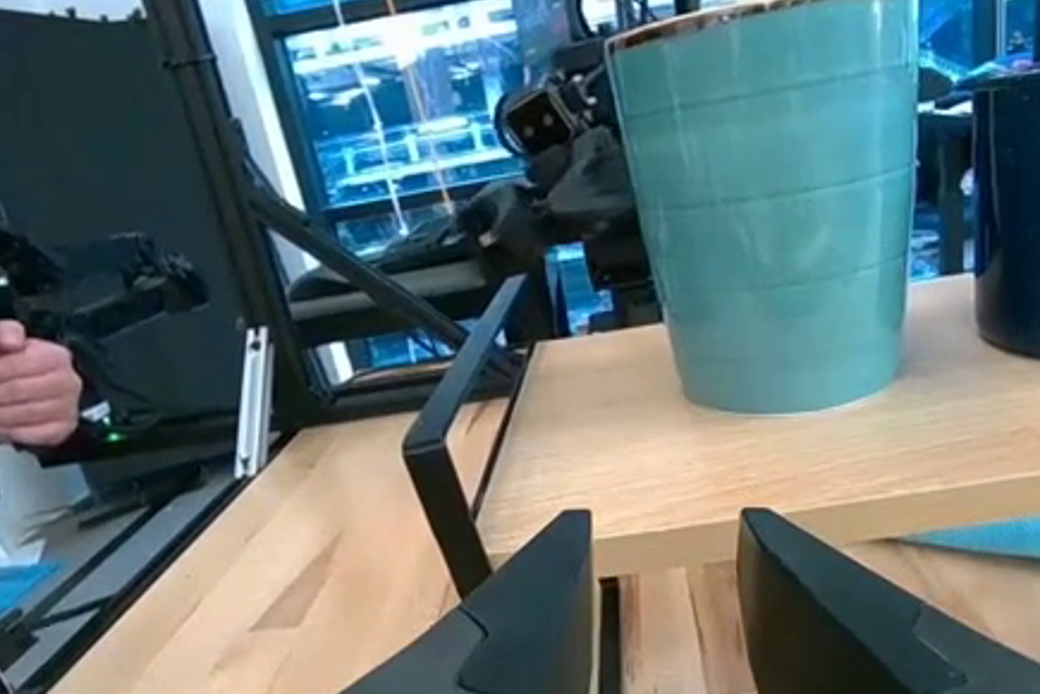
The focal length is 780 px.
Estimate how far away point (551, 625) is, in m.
0.071
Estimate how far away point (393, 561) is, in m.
0.501
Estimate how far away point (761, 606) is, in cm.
9.2
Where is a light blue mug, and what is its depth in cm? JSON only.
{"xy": [763, 87], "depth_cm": 20.4}
